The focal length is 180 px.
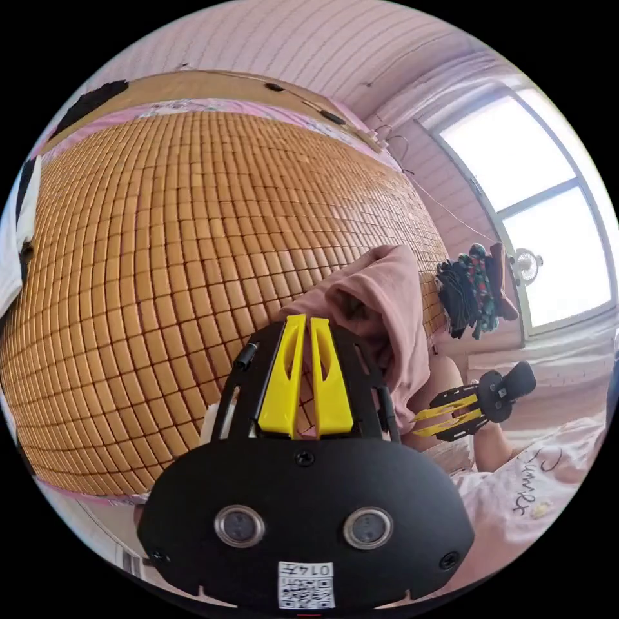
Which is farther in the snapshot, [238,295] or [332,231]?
[332,231]

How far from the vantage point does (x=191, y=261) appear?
203mm

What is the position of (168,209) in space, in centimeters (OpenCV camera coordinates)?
(-21.8, -16.1, 19.4)

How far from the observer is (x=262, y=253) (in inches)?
10.35

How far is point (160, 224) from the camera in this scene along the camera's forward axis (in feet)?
0.610

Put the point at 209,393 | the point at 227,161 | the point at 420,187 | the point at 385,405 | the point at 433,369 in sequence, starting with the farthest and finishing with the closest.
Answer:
the point at 420,187
the point at 433,369
the point at 227,161
the point at 209,393
the point at 385,405

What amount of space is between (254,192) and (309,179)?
0.534 feet

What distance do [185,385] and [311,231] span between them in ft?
1.053

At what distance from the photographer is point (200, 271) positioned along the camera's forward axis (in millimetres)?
205

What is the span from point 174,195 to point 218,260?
0.152 m

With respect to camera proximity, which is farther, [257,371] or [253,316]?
[253,316]

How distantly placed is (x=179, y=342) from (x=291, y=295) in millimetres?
165

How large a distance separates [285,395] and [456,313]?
689 mm

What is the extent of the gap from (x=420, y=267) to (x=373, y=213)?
0.794ft

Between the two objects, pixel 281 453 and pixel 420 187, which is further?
pixel 420 187

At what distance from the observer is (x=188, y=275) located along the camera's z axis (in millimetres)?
196

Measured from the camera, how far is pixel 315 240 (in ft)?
1.058

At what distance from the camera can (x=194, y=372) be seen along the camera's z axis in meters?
0.177

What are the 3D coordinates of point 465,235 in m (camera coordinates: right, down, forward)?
(1.218, -0.642, 1.056)

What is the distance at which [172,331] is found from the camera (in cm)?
17.3

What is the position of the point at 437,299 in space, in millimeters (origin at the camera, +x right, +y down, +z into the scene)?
(446, -60, 558)

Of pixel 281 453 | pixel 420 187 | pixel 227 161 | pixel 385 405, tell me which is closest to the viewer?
pixel 281 453

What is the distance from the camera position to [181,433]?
0.489 ft
